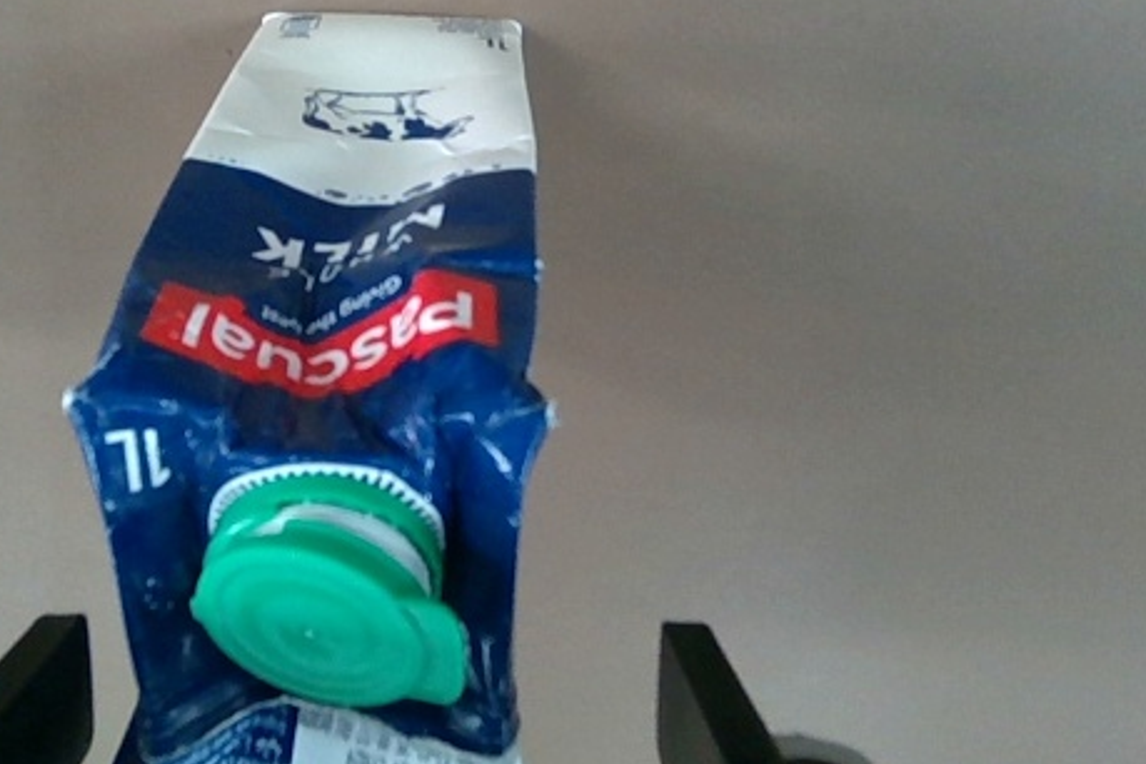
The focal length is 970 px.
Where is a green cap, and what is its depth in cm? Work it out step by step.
Pixel: (318, 595)
Edges: (198, 585), (440, 585)
Size in pixels = 440 - 198 = 242 px
Physical size: about 2.9 cm
Depth = focal length * physical size / size in pixels = 970 * 2.9 / 242 = 11.6 cm
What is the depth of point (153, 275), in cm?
14.1
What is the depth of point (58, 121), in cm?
29.1
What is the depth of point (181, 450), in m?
0.118
